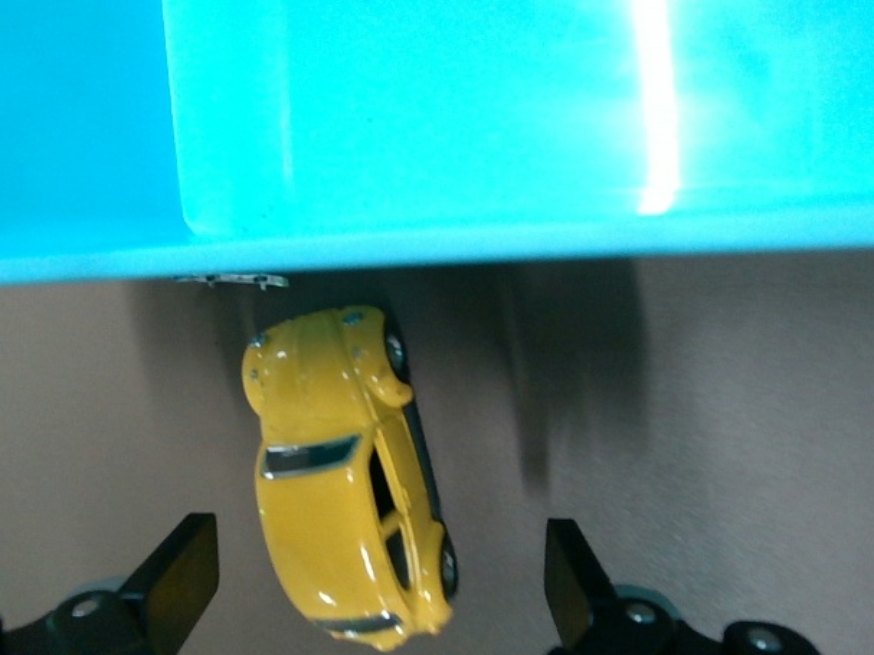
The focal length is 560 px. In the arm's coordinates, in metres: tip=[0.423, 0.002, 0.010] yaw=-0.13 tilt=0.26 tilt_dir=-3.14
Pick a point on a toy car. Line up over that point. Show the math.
Toy car: pixel (344, 478)
Spot straight below the gripper: (382, 549)
Error right in the picture ≈ -0.006 m
Error up in the picture ≈ 0.026 m
Picture right, in the arm's axes = (cos(yaw), sin(yaw)) = (cos(-0.13), sin(-0.13)) = (0.992, -0.130)
Picture up, in the arm's axes = (-sin(yaw), cos(yaw)) = (0.130, 0.992)
Move = error right × picture right + error up × picture up = -0.006 × (0.992, -0.130) + 0.026 × (0.130, 0.992) = (-0.003, 0.027) m
New position = tip + move = (0.423, 0.002) + (-0.003, 0.027) = (0.420, 0.029) m
Length of the move = √((-0.003)² + 0.027²) = 0.027 m
Lined up already (within 0.02 m)? 0.027 ≥ 0.02, so no
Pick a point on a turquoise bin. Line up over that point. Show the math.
Turquoise bin: pixel (529, 117)
Spot straight below the gripper: (382, 549)
Error right in the picture ≈ 0.040 m
Error up in the picture ≈ 0.123 m
Picture right, in the arm's axes = (cos(yaw), sin(yaw)) = (cos(-0.13), sin(-0.13)) = (0.992, -0.130)
Picture up, in the arm's axes = (-sin(yaw), cos(yaw)) = (0.130, 0.992)
Move = error right × picture right + error up × picture up = 0.040 × (0.992, -0.130) + 0.123 × (0.130, 0.992) = (0.056, 0.117) m
New position = tip + move = (0.423, 0.002) + (0.056, 0.117) = (0.479, 0.119) m
Length of the move = √(0.056² + 0.117²) = 0.130 m
Lined up already (within 0.02 m)? 0.130 ≥ 0.02, so no
